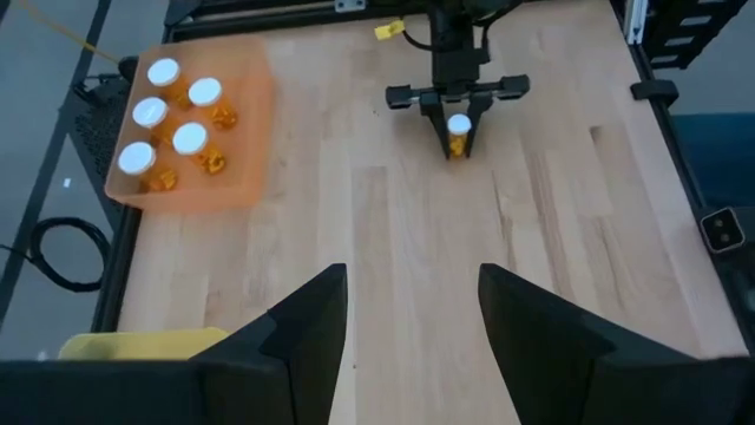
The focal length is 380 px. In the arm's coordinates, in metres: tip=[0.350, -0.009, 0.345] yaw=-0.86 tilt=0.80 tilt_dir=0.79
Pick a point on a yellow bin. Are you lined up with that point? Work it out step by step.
Yellow bin: pixel (171, 344)
Going straight down, the gripper lands at: (417, 370)
Gap right in the image ≈ -0.262 m
Gap up in the image ≈ 0.024 m
Image right, in the arm's axes = (cos(yaw), sin(yaw)) = (cos(-0.86), sin(-0.86)) = (0.652, -0.758)
Image up, in the arm's axes = (-sin(yaw), cos(yaw)) = (0.758, 0.652)
Move = gap right × image right + gap up × image up = -0.262 × (0.652, -0.758) + 0.024 × (0.758, 0.652) = (-0.153, 0.214) m
Target = tip + move = (0.350, -0.009) + (-0.153, 0.214) = (0.197, 0.205) m
Length of the move = √((-0.153)² + 0.214²) = 0.263 m
Lined up (within 0.02 m)? 0.263 ≥ 0.02, so no
